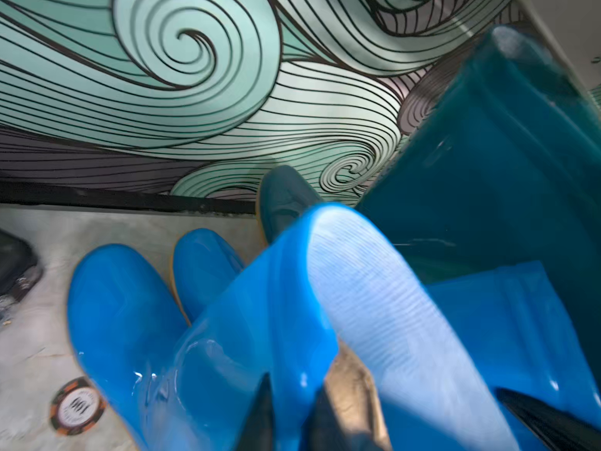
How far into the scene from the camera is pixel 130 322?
232 millimetres

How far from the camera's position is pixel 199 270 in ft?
0.939

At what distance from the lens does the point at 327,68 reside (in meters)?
0.271

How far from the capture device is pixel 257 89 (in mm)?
269

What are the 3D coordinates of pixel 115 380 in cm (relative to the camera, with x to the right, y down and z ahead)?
(-15.9, 12.5, 21.5)

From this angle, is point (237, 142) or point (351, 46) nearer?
point (351, 46)

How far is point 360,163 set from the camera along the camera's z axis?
438mm

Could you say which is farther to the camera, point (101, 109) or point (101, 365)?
point (101, 109)

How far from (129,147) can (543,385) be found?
37.7 centimetres

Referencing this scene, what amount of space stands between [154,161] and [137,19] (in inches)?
5.94

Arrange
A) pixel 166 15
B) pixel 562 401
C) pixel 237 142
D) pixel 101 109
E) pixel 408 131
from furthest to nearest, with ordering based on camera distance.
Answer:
1. pixel 408 131
2. pixel 237 142
3. pixel 101 109
4. pixel 166 15
5. pixel 562 401

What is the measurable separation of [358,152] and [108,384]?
0.397m

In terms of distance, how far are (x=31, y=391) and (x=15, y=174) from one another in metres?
0.210

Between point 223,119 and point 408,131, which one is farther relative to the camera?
point 408,131

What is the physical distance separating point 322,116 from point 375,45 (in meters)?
0.087

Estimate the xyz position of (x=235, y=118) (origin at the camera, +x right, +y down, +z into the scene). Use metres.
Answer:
(-0.074, -0.113, 0.293)

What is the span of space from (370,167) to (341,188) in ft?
0.204

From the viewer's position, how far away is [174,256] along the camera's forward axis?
0.972 ft

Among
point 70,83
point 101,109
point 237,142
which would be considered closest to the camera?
point 70,83

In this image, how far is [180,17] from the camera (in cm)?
19.9

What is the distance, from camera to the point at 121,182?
1.058 feet

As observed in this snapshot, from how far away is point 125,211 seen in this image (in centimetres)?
31.7

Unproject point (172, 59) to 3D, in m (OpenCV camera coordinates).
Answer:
(-0.110, -0.133, 0.222)
